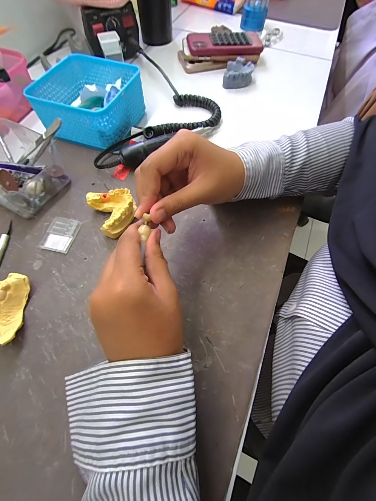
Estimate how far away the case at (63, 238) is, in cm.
26.6
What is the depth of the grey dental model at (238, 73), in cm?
42.0
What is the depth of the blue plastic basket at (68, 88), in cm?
34.1
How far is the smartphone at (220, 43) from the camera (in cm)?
43.6
